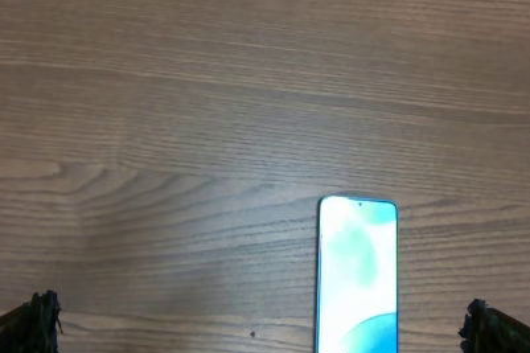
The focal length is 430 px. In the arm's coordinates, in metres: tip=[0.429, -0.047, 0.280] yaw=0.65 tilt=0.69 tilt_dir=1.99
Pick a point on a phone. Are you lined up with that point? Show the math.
Phone: at (357, 347)
Spot straight below the gripper: (202, 282)
Gap right in the image: about 0.135 m
Gap up in the image: about -0.055 m
Image right, in the arm's axes = (cos(yaw), sin(yaw)) = (cos(0.65), sin(0.65)) = (0.796, 0.605)
Image up, in the arm's axes = (-sin(yaw), cos(yaw)) = (-0.605, 0.796)
Move = gap right * image right + gap up * image up = 0.135 * (0.796, 0.605) + (-0.055) * (-0.605, 0.796) = (0.141, 0.038) m
Target = tip + move = (0.429, -0.047) + (0.141, 0.038) = (0.570, -0.009) m
Distance to move = sqrt(0.141^2 + 0.038^2) = 0.146 m
Lined up (within 0.02 m)? 0.146 >= 0.02, so no
